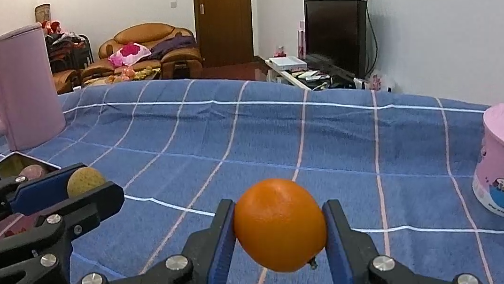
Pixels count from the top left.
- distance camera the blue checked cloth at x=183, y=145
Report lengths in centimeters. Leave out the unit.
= 36.6
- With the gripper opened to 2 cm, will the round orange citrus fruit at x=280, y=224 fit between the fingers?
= No
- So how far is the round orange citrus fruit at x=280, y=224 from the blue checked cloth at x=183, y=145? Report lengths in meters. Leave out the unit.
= 0.293
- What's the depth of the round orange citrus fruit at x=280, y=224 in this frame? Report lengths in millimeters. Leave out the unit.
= 101
